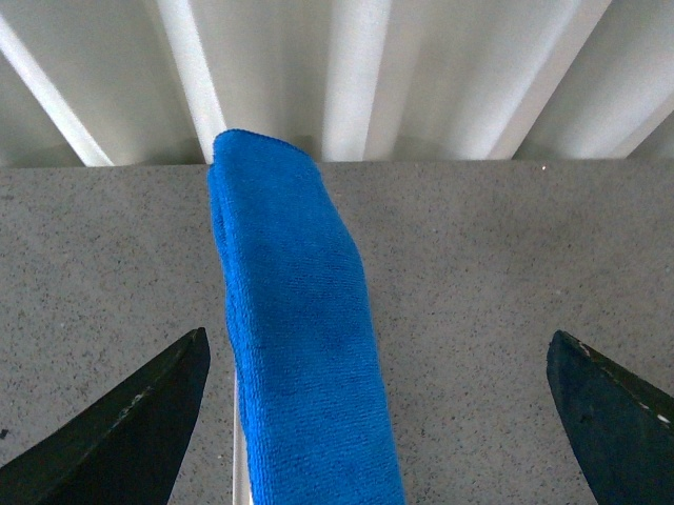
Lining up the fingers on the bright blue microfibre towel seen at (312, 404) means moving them 22 millimeters left and 109 millimeters down.
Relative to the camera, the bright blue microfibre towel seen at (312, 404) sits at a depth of 223 millimeters.
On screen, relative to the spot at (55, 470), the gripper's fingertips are higher.
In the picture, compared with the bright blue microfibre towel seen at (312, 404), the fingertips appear higher.
